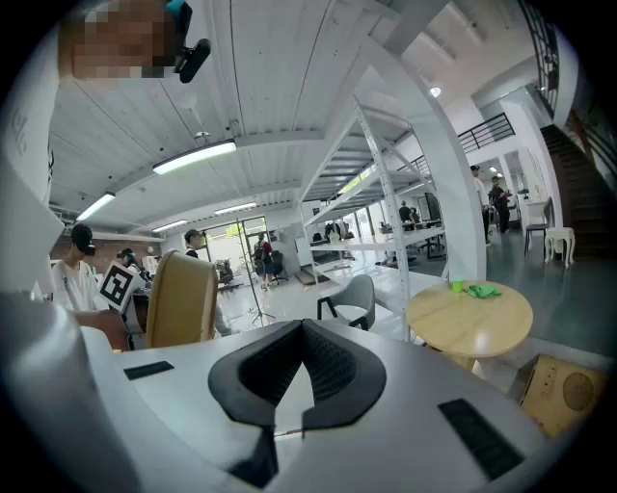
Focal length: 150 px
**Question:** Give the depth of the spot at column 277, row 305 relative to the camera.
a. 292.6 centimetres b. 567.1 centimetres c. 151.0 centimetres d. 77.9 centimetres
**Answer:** a. 292.6 centimetres

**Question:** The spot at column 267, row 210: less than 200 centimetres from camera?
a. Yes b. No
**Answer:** b. No

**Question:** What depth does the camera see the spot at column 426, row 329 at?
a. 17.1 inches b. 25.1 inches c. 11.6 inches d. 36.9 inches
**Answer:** a. 17.1 inches

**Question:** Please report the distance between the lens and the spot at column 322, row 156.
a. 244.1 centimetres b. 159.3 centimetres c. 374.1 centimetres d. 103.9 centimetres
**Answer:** a. 244.1 centimetres

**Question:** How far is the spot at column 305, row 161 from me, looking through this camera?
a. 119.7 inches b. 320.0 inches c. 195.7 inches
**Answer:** a. 119.7 inches

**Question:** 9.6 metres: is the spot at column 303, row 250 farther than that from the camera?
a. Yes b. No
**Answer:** b. No

